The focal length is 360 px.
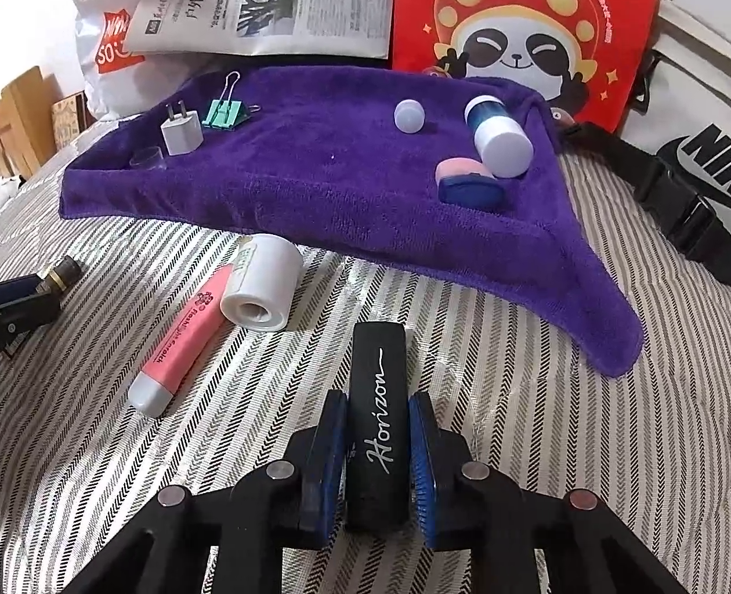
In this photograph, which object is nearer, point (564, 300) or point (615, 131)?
point (564, 300)

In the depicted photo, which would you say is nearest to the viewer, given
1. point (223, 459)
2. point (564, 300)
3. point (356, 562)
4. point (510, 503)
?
point (510, 503)

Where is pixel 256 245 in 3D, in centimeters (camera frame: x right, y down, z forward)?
(-4.4, -2.1, 14.0)

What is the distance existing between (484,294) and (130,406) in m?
0.167

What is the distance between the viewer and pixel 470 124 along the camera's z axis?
235 millimetres

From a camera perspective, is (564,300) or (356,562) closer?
(356,562)

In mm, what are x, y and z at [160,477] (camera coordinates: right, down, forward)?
(-77, 66, 105)

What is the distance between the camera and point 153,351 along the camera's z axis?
5.51 inches

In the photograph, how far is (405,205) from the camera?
0.465 ft

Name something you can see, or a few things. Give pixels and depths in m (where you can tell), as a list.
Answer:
- pink pen (179, 343): 0.130 m
- purple towel (324, 178)
- black bar (377, 427): 0.107 m
- white roll (263, 288): 0.130 m

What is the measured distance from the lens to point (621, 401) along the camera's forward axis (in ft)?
0.394

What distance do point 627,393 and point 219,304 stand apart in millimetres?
184

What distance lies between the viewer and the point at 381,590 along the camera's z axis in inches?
3.29

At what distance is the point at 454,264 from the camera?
15.2 centimetres

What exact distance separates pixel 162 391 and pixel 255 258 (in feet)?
0.212

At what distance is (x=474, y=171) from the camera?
0.610 ft

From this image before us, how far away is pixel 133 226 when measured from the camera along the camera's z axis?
7.91 inches

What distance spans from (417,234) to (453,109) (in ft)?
0.625
